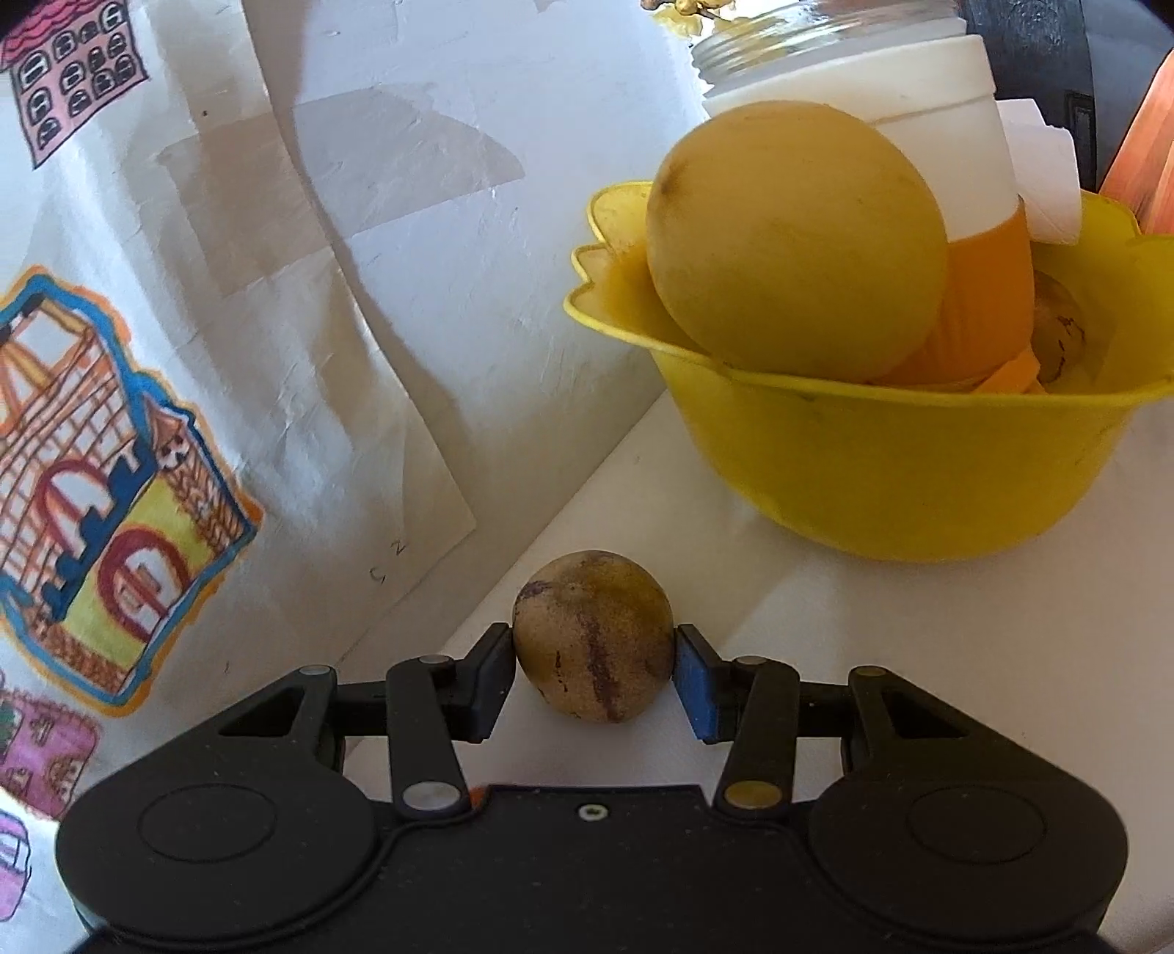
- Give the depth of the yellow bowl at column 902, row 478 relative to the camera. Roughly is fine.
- approx. 11 cm
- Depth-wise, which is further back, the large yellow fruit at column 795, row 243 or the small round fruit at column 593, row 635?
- the small round fruit
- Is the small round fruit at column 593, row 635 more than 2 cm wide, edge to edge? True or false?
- true
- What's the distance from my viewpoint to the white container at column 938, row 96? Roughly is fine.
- approx. 8 cm
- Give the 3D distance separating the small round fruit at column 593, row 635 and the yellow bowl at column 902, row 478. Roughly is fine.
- approx. 8 cm
